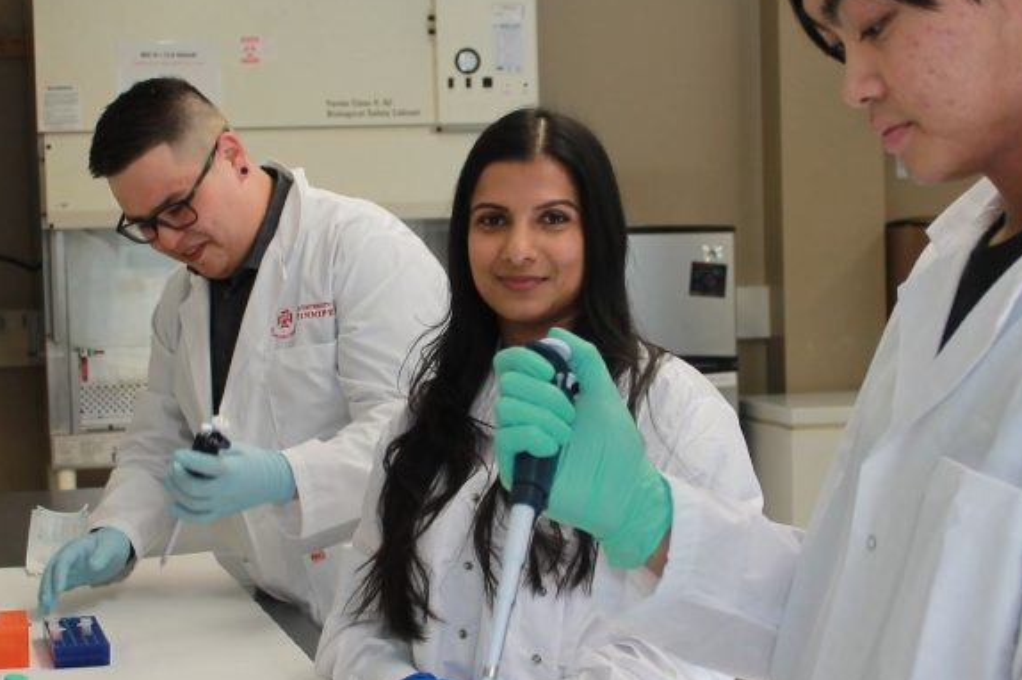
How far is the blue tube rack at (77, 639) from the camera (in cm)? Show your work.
Opposite edges: (43, 642), (109, 642)
True span ≈ 8.1 cm
Apparent span = 109 - 43 = 66 px
Focal length ≈ 1770 px
Distance from the camera = focal length · true span / apparent span = 1770 · 8.1 / 66 = 217.2 cm
